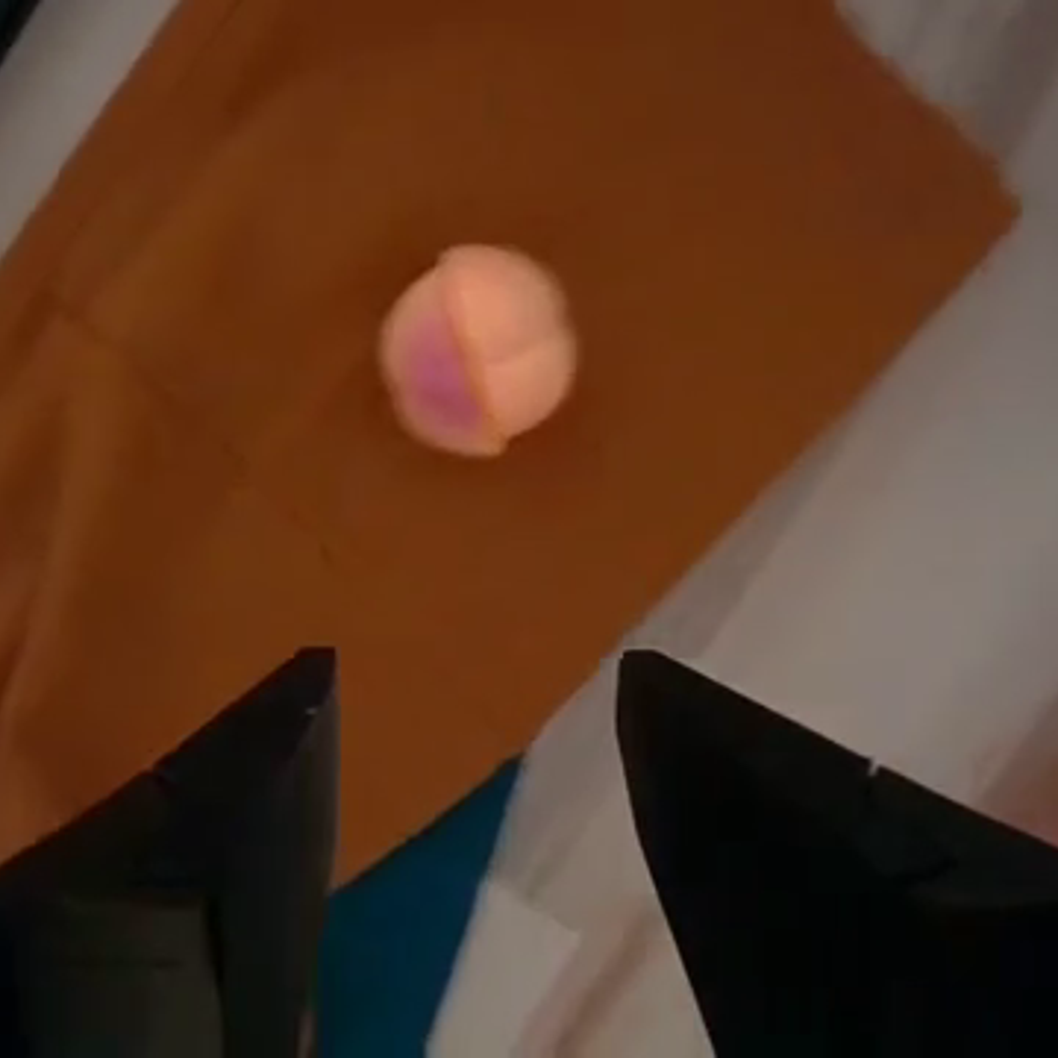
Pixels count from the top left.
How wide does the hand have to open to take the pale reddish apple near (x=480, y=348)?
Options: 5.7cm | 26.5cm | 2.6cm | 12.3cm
5.7cm
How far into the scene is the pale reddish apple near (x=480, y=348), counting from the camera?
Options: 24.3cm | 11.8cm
24.3cm
